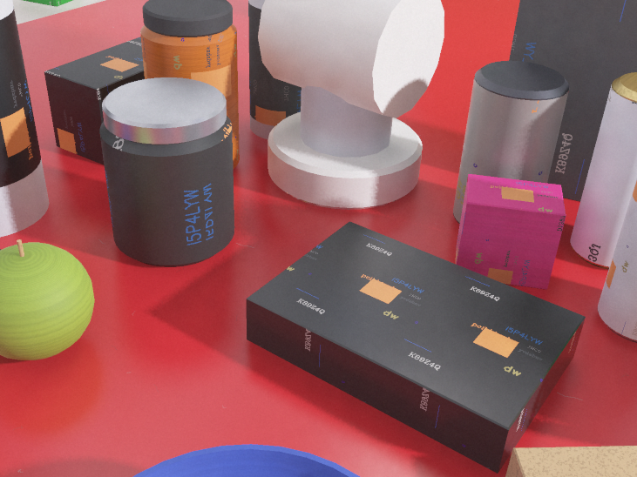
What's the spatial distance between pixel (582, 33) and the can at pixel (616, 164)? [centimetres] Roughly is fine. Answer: 12 cm
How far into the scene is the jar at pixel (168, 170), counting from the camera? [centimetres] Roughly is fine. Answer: 49 cm
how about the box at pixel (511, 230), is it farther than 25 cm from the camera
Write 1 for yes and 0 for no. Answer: 1
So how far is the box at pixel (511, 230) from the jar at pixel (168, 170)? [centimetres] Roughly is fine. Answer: 23 cm
